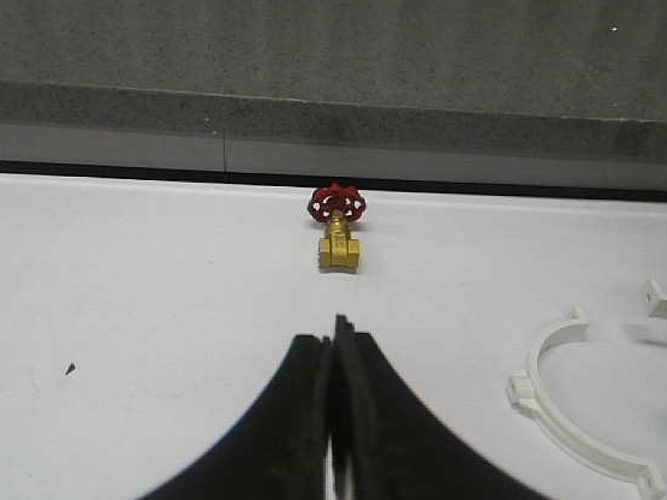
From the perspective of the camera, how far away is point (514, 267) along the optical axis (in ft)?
1.721

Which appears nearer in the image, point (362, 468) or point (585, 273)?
point (362, 468)

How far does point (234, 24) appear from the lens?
650mm

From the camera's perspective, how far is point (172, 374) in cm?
40.9

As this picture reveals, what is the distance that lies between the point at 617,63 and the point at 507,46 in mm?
119

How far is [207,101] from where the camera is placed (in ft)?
1.717

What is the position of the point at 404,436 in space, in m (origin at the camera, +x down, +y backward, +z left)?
(0.025, -0.079, -0.009)

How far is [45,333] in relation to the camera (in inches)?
16.80

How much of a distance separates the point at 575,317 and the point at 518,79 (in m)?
0.256

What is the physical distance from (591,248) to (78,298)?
17.66 inches

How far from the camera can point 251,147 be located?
1.876 ft

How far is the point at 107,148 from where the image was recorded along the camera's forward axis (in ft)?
1.860

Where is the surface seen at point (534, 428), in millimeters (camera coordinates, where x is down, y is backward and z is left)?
(119, -399, -134)

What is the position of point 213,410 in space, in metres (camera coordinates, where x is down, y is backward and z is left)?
(0.105, -0.390, 0.079)

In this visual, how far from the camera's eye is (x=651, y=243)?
1.859 feet

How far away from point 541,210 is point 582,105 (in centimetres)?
10.7

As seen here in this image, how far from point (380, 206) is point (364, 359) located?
47.6cm

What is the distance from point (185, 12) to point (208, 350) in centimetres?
42.5

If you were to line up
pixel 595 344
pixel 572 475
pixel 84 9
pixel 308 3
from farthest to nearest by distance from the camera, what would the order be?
pixel 308 3, pixel 84 9, pixel 595 344, pixel 572 475

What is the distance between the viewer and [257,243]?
1.714 feet

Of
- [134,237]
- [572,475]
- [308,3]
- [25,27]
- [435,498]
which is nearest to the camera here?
[435,498]

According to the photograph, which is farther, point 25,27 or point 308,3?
point 308,3
